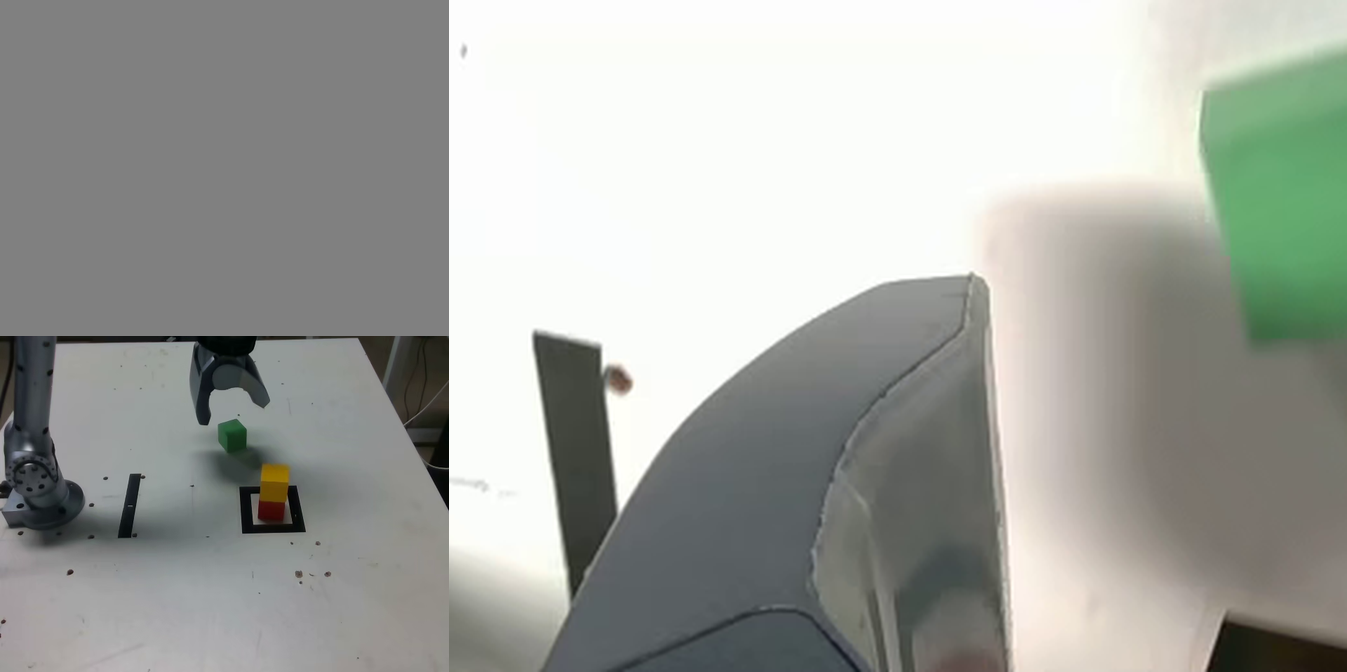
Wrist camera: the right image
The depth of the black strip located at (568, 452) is 11.4 inches.
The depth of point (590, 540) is 12.0 inches.
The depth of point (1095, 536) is 9.9 inches.
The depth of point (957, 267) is 9.1 inches.
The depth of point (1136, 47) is 7.8 inches.
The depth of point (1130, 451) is 9.4 inches.
